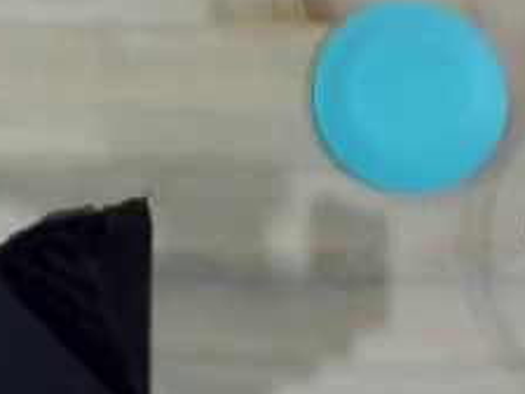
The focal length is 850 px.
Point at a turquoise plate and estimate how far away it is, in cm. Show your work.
Pixel: (408, 99)
Edges: (310, 98), (507, 98)
Apparent span = 507 - 310 = 197 px
Actual span ≈ 11.6 cm
Depth = focal length * actual span / apparent span = 850 * 11.6 / 197 = 50.1 cm
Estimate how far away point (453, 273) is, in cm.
50.1
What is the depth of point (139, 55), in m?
0.499
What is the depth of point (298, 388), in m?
0.493
